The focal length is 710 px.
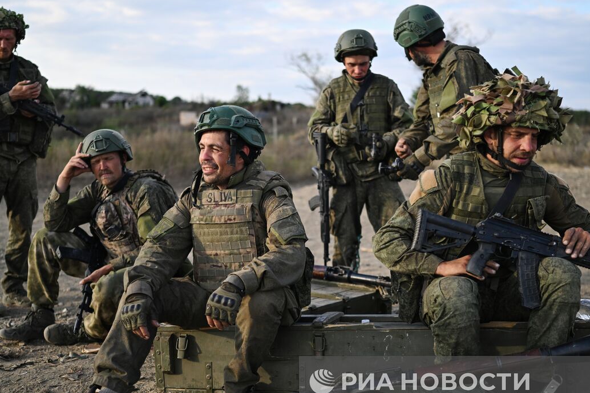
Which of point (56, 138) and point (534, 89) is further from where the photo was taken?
point (56, 138)

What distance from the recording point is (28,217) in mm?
7227

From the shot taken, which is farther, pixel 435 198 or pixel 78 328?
pixel 78 328

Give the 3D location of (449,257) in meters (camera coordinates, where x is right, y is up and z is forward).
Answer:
(0.92, -0.36, 4.20)

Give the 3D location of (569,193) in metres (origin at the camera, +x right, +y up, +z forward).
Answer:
(1.70, 0.02, 4.36)

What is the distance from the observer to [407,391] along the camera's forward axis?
385 cm

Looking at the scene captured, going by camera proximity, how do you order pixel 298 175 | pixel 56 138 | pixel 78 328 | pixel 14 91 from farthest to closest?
pixel 56 138, pixel 298 175, pixel 14 91, pixel 78 328

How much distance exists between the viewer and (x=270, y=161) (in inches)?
719

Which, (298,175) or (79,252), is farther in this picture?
(298,175)

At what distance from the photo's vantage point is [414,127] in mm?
6655

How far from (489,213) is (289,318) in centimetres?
135

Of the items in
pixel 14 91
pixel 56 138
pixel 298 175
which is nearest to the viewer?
pixel 14 91

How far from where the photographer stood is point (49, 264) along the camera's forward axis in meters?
5.88

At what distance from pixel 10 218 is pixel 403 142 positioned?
4008 millimetres

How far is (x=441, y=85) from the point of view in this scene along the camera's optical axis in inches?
241

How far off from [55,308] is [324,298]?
9.76 feet

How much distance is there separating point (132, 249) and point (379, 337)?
2.28 metres

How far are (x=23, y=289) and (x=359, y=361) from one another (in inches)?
172

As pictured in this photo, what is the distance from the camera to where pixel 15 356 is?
5.58 metres

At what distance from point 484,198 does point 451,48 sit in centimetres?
234

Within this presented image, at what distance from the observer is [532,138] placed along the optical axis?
13.6 feet

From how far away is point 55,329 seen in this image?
581cm

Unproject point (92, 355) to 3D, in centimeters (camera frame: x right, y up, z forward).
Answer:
(-161, -126, 562)
